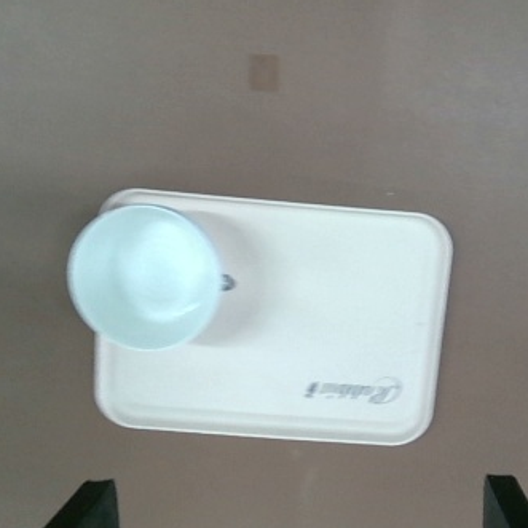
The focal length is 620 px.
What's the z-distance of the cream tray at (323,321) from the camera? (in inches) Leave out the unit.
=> 22.0
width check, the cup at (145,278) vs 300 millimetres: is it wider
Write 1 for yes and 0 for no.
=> 0
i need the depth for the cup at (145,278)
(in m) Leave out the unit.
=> 0.529
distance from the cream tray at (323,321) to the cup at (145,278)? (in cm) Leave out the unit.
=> 15.9
